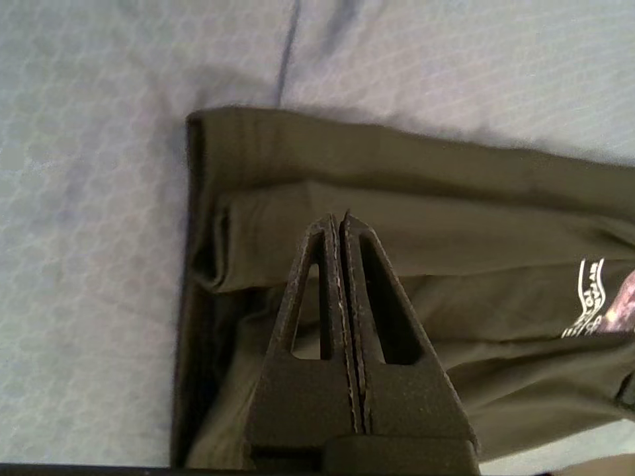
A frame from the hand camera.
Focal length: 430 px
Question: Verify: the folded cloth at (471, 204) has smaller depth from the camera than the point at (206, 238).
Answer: No

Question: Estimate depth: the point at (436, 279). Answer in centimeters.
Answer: ~24.0 centimeters

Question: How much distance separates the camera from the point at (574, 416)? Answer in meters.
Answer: ~0.372 meters

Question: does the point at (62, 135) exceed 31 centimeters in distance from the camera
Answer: No

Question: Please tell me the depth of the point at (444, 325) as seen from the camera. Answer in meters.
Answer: ~0.249 meters

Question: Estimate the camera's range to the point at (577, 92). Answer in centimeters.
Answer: ~28.0 centimeters

